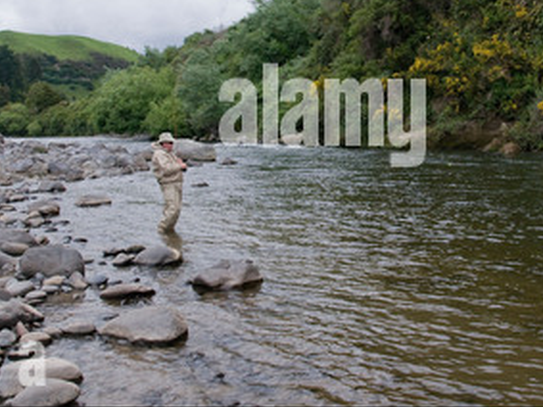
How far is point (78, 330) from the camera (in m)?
5.95
